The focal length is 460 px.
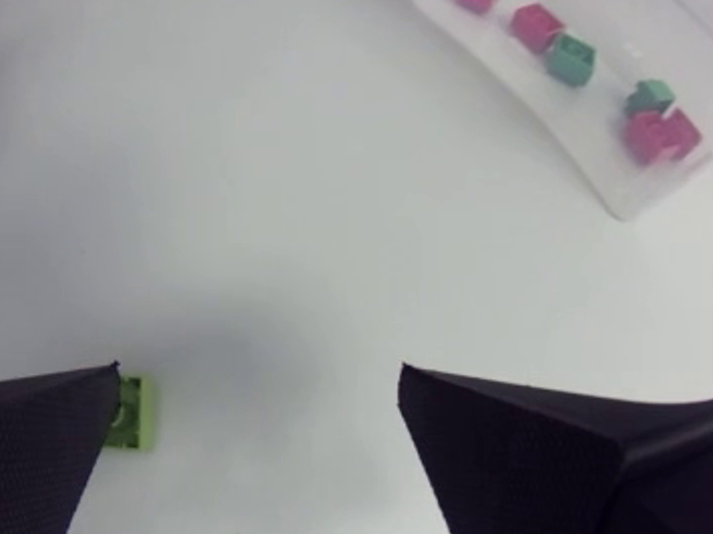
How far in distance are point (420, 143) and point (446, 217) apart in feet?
0.160

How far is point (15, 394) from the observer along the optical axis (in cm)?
5.3

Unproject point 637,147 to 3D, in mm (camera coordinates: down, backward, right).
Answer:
(-80, -272, 203)

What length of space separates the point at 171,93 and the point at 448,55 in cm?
18.9

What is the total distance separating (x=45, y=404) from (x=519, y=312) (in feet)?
0.692

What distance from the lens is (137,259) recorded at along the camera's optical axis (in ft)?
0.676

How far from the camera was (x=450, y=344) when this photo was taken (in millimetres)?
212

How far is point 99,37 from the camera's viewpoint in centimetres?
26.8

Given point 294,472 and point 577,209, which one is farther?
point 577,209

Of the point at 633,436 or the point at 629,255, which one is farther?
the point at 629,255

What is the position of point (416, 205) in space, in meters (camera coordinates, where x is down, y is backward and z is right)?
(-0.032, -0.239, 0.032)

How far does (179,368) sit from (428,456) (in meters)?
0.136

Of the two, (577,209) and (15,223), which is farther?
(577,209)

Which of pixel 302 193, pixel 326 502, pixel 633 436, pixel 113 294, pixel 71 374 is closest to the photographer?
pixel 633 436

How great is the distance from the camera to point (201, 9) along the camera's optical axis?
0.288 meters

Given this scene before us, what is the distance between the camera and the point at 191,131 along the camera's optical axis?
0.240 metres

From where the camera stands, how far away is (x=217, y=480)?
6.80 inches

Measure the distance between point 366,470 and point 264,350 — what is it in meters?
0.071

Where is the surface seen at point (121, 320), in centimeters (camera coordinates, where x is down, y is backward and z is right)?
(2.6, -19.3, -10.9)

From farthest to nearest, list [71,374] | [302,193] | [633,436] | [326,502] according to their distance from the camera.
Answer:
[302,193], [326,502], [71,374], [633,436]

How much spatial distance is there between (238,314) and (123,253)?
0.067m

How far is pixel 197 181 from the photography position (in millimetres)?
227

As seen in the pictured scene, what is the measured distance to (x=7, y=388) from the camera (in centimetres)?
5.6
